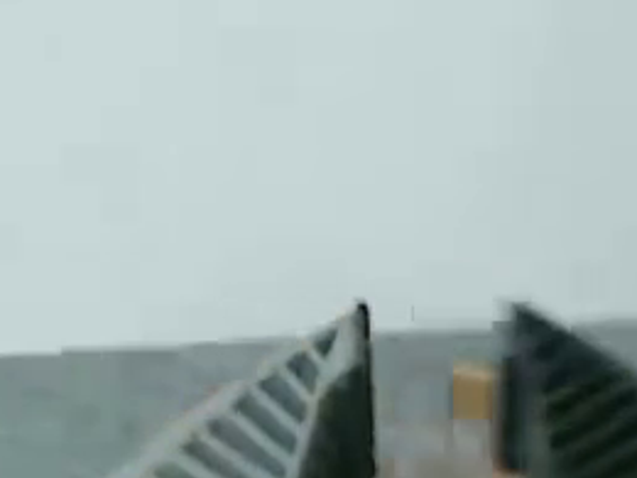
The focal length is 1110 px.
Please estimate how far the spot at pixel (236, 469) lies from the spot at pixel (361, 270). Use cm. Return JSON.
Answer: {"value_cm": 49.8}
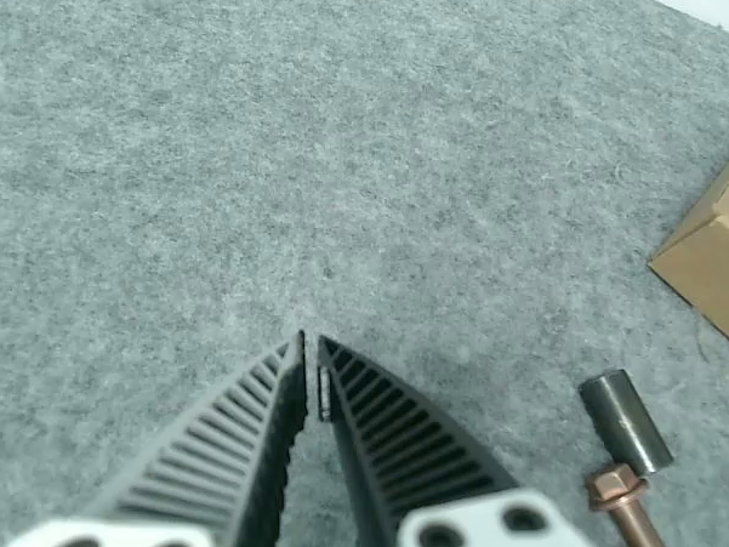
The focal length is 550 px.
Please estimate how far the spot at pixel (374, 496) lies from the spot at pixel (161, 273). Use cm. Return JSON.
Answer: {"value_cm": 11.5}
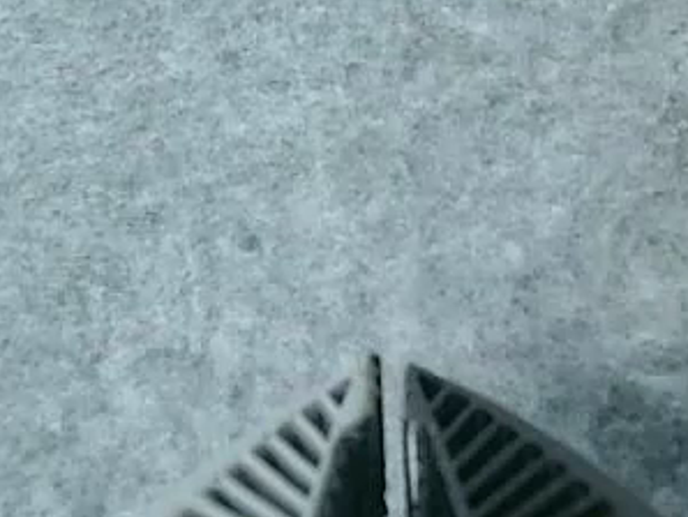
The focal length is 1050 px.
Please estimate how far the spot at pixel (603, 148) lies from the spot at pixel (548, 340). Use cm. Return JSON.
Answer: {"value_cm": 4.0}
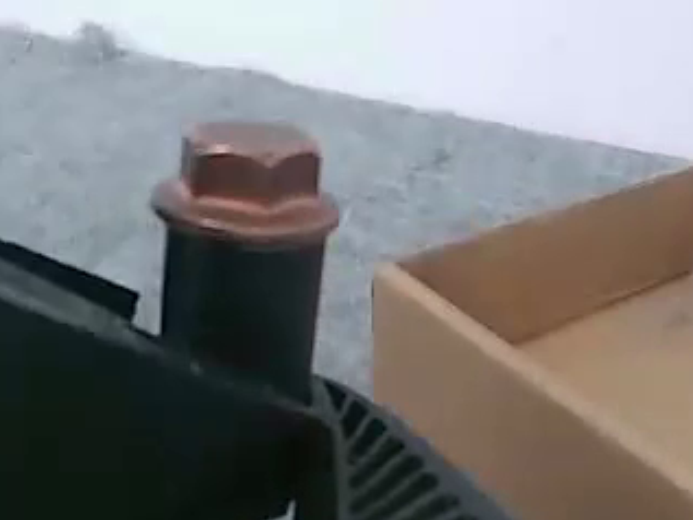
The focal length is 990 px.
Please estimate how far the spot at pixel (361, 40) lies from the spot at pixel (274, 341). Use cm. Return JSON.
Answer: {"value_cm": 41.9}
